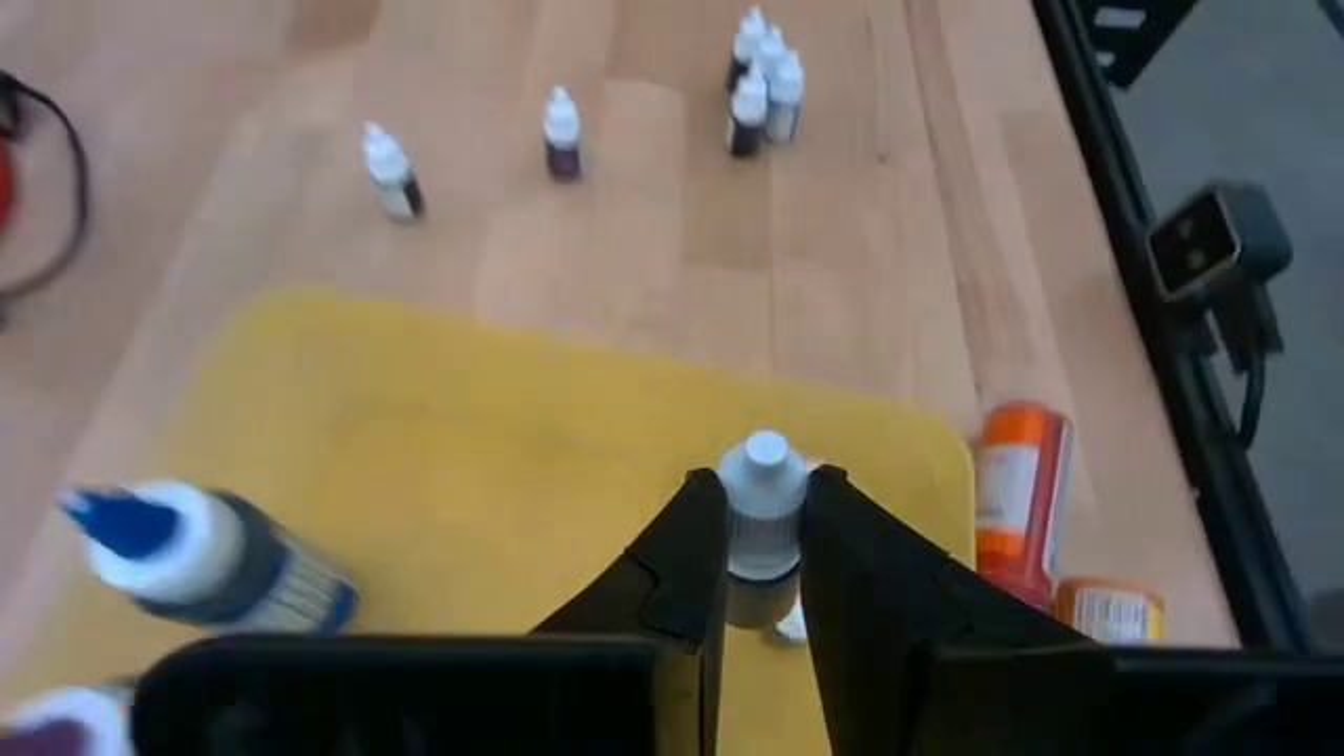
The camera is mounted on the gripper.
Prompt: Horizontally in the camera view, the space between the small dark food coloring bottle at pixel <561, 114> and the cap at pixel <122, 521> lies on which side of the small dark food coloring bottle at pixel <561, 114>, left or right?
Response: Left

Prompt: If an editor dragged the two together until they overlapped, respecting occlusion by depth, which of the small dark food coloring bottle at pixel <561, 114> or the cap at pixel <122, 521> would get covered?
Response: The small dark food coloring bottle

Prompt: Rotate this picture by 180°. Which side is the cap at pixel <122, 521> on relative to the small dark food coloring bottle at pixel <561, 114>, left or right?
Response: Right

Prompt: Ranking the objects by how close they appear to the image's bottom edge, closest first, does the small dark food coloring bottle at pixel <561, 114> rank above the cap at pixel <122, 521>?
Response: No

